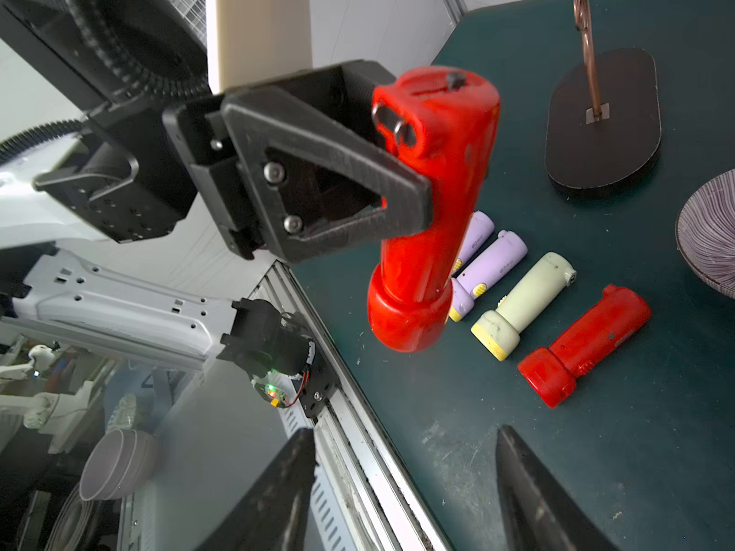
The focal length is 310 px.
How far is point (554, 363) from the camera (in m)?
0.280
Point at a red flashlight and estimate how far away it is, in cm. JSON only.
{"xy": [435, 111], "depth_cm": 9.5}
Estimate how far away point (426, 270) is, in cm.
12.9
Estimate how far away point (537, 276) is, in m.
0.329
